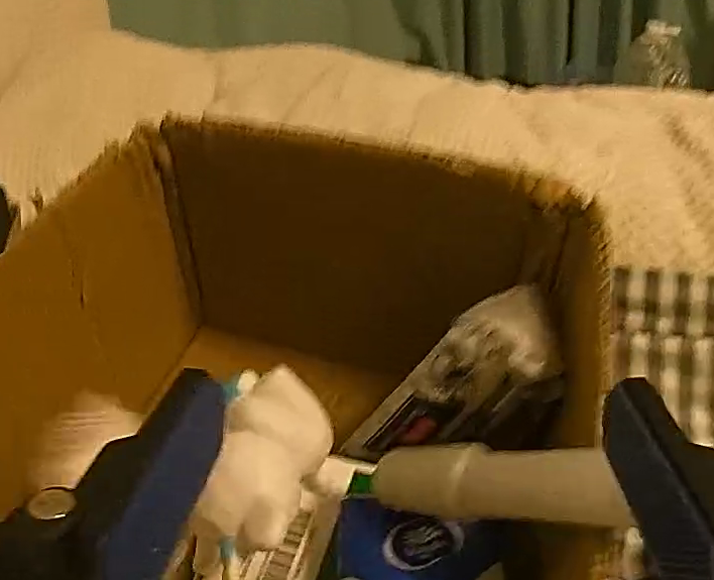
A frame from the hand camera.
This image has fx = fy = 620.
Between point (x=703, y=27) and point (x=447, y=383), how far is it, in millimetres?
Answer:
2052
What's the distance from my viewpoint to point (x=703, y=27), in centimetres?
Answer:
170.0
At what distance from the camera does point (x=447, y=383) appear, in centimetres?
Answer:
22.0
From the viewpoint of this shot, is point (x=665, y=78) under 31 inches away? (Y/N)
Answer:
N
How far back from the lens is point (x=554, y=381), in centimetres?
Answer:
21.5
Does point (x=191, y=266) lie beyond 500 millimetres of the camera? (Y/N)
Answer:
N
